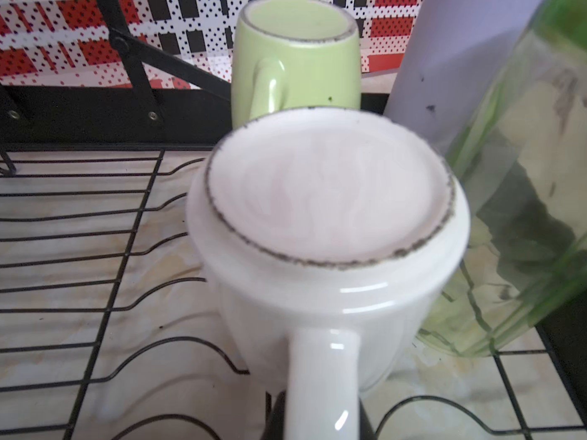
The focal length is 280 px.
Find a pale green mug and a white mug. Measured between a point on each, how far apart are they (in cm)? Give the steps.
Pale green mug: pixel (296, 46), depth ≈ 12.2 cm
White mug: pixel (329, 214), depth ≈ 6.6 cm
Offset across the image ≈ 7.5 cm
Depth offset = 12.2 − 6.6 = 5.6 cm
Total distance = √(offset across the image² + depth offset²) = √(7.5² + 5.6²) = 9.4 cm
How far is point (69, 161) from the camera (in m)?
0.226
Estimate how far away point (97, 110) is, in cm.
21.5
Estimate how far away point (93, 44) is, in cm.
30.3
